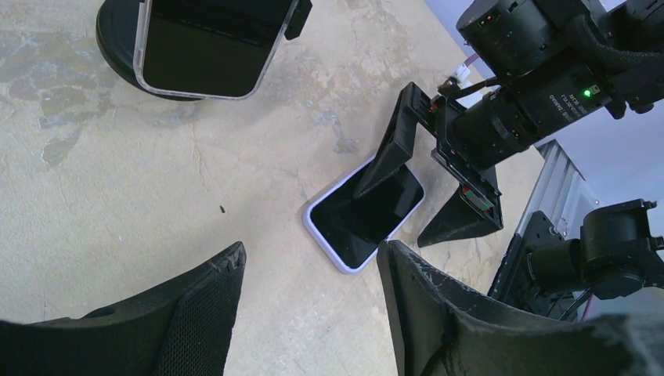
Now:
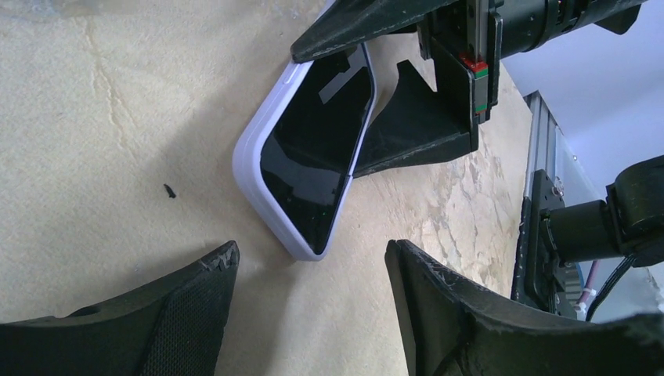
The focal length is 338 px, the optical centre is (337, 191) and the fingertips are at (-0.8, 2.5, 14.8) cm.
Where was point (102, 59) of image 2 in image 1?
[198, 143]
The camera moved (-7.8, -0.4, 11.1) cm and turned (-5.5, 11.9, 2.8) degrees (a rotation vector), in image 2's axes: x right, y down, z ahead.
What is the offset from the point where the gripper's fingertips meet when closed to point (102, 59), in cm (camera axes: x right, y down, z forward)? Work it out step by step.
Match in image 1: (198, 143)
Lens distortion: small
Without the rotation = (198, 143) rotated by (5.5, -11.9, -2.8) degrees = (100, 111)
Disparity in y = 111 - 59 = 52 px
Pixels from centre = 111 - 191 = -80 px
Depth = (focal length × move down - pixels from centre × move ahead) / disparity = (338 × (-0.4) - (-80) × 11.1) / 52 = (-135.2 - (-888)) / 52 = 752.8 / 52 = 14.5 cm
Right of the camera = (x - centre x) × depth / focal length = (102 - 337) × 14.5 / 338 = -10.1 cm
Down from the camera = (y - centre y) × depth / focal length = (59 - 191) × 14.5 / 338 = -5.7 cm
From the fingertips = (right, down, depth) - fingertips = (-10.1, -5.7, 14.5) - (-0.8, 2.5, 14.8) = (-9.3, -8.2, -0.3) cm
Is that point where the fingertips would close? no
